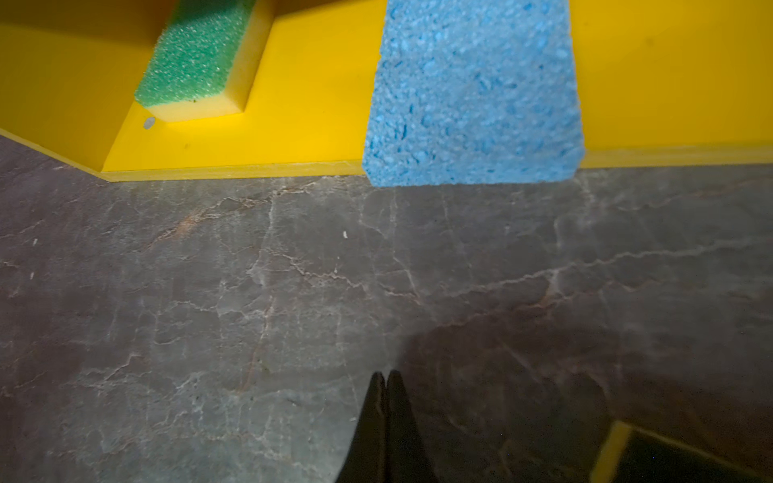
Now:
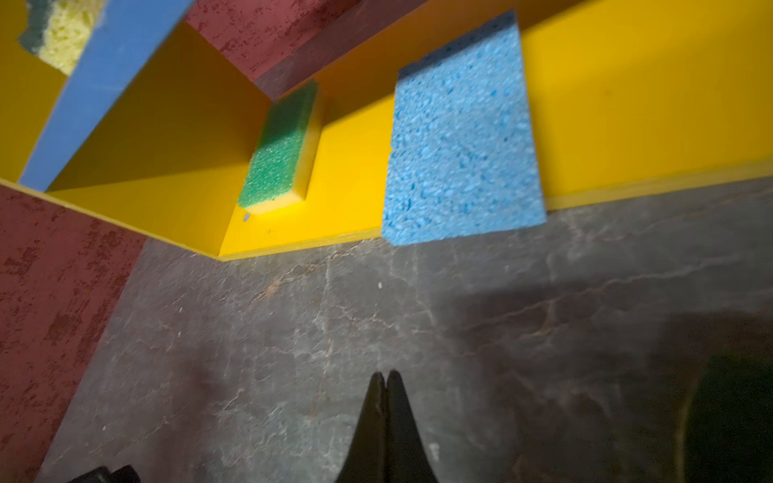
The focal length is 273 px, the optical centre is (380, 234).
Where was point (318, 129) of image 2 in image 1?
[268, 19]
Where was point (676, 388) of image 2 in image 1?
[678, 370]
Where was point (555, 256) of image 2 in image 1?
[564, 221]
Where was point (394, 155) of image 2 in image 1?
[385, 64]
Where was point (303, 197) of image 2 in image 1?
[242, 107]
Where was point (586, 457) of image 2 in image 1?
[580, 439]
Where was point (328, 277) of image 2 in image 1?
[273, 218]
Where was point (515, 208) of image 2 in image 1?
[549, 153]
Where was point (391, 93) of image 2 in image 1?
out of view
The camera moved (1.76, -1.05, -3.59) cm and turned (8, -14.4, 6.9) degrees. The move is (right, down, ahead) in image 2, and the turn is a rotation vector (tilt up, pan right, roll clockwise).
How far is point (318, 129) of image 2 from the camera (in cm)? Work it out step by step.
In image 1: (268, 19)
Lens distortion: small, but non-square pixels can throw off triangulation
Depth by eye ≈ 24.6 cm
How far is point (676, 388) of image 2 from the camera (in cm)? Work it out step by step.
In image 1: (678, 370)
Lens distortion: small, but non-square pixels can throw off triangulation
Depth by eye ≈ 8.8 cm
